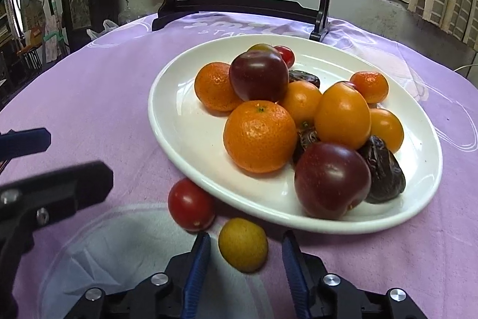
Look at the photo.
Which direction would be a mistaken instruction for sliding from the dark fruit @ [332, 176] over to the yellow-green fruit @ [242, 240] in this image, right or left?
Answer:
right
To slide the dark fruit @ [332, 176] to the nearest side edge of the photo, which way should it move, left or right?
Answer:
right
